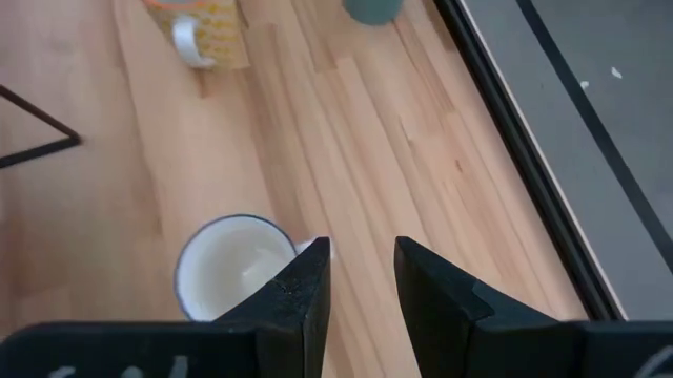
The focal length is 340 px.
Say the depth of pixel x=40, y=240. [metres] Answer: about 0.328 metres
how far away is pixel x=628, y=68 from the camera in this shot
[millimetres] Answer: about 1508 millimetres
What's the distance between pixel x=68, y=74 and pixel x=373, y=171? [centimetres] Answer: about 35.7 centimetres
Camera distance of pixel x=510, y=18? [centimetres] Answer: about 153.7 centimetres
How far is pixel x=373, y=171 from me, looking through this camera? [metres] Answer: about 0.376 metres
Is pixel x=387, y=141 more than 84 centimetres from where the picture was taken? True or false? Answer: false
